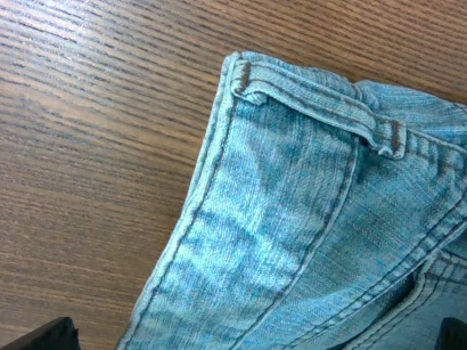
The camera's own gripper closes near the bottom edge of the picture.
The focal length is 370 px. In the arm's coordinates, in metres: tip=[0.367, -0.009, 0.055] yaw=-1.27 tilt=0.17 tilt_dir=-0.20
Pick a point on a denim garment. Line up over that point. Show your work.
Denim garment: pixel (394, 209)
Where the gripper would land: (246, 236)
Error right in the picture ~ 0.050 m
Error up in the picture ~ 0.021 m
Picture right, in the arm's axes = (cos(yaw), sin(yaw)) = (cos(-1.27), sin(-1.27)) = (0.296, -0.955)
Picture up, in the arm's axes = (-sin(yaw), cos(yaw)) = (0.955, 0.296)
Move = error right * picture right + error up * picture up = 0.050 * (0.296, -0.955) + 0.021 * (0.955, 0.296) = (0.035, -0.042) m
Target = tip + move = (0.367, -0.009) + (0.035, -0.042) = (0.402, -0.051) m
Distance to move = sqrt(0.035**2 + (-0.042)**2) = 0.055 m
Lined up before moving (within 0.02 m)? 0.055 >= 0.02, so no
